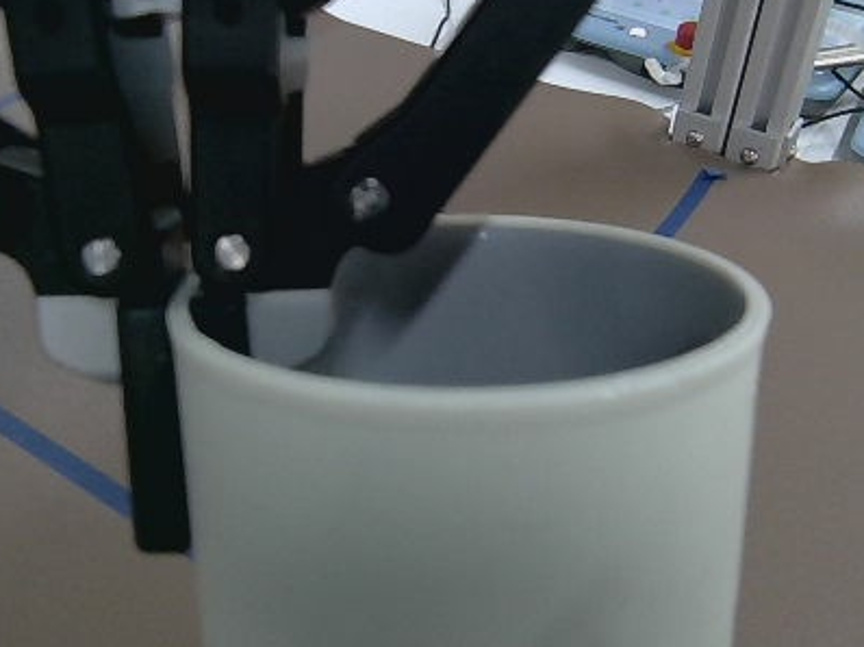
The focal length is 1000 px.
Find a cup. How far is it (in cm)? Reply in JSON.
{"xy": [467, 467], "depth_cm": 10.6}
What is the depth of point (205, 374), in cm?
11.6
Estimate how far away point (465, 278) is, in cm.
16.9
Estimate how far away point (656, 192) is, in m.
0.56
